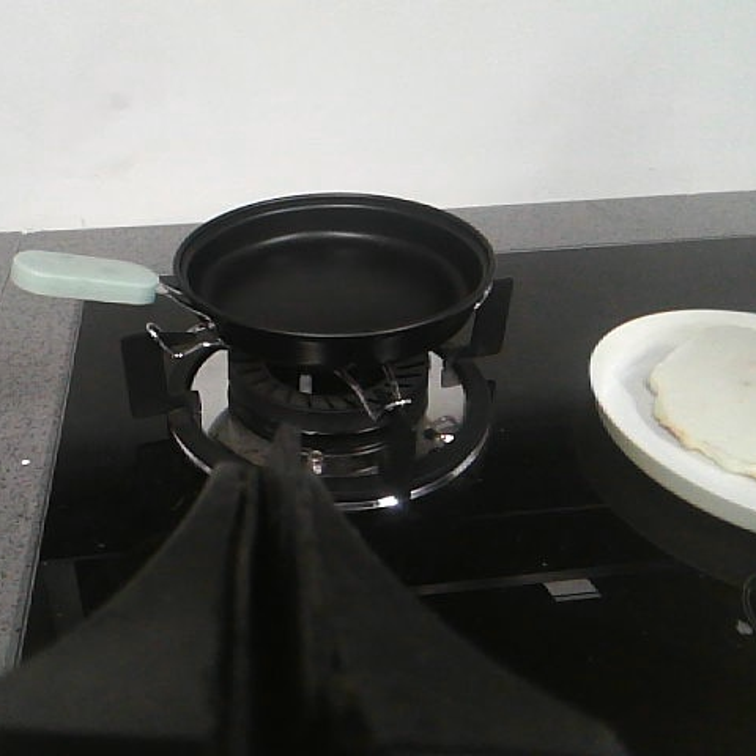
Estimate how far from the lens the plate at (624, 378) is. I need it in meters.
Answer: 0.436 meters
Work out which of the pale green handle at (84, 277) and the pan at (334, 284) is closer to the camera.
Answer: The pale green handle
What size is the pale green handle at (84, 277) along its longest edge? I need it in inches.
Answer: 2.5 inches
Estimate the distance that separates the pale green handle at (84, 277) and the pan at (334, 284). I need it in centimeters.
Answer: 15.3 centimeters
